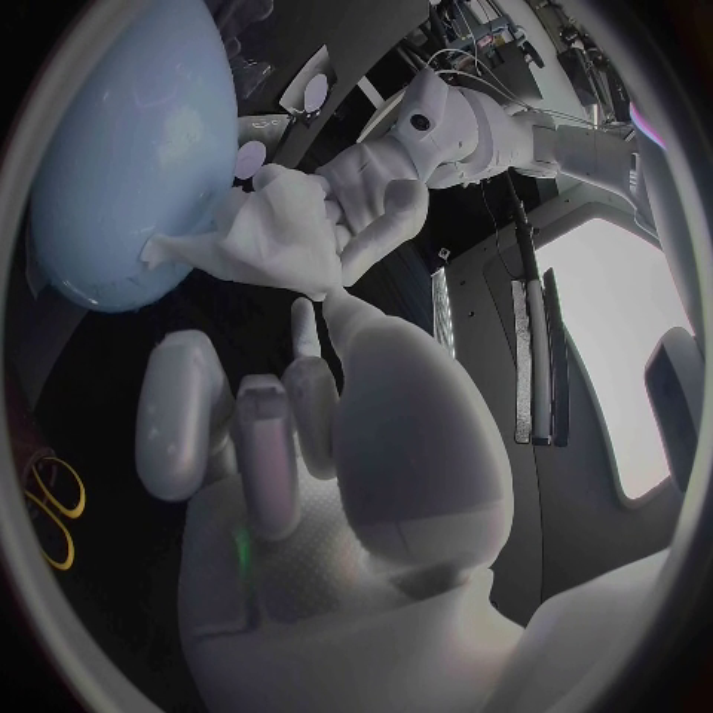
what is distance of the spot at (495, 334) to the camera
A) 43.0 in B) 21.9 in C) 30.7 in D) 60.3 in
D)
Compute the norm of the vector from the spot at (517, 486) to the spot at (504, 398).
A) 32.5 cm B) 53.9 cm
B)
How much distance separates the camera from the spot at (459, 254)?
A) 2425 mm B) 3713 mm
A)
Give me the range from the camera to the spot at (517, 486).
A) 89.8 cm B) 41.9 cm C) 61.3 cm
A)
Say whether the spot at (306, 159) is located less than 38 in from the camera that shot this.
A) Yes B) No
B)
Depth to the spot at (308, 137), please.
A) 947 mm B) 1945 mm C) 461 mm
C)
